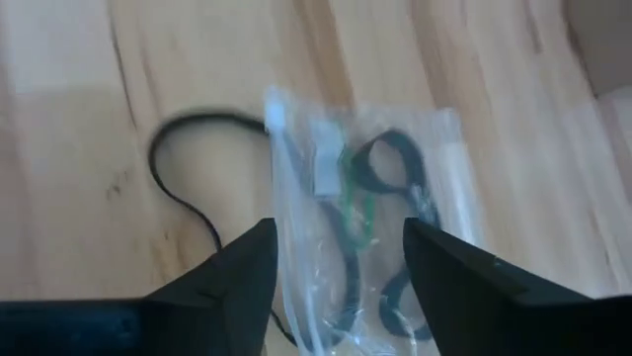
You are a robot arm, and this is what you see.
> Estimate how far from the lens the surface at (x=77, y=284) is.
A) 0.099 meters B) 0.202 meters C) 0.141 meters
C) 0.141 meters
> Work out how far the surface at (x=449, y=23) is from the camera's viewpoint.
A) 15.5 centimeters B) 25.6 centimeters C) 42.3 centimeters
B) 25.6 centimeters
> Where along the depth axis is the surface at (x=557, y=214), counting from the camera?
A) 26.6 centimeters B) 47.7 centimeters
A) 26.6 centimeters
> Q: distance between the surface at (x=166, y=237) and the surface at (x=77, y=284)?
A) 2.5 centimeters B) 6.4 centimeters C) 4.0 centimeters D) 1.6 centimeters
C) 4.0 centimeters
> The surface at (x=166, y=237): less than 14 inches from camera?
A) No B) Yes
B) Yes
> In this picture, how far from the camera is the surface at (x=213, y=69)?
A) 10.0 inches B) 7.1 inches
B) 7.1 inches
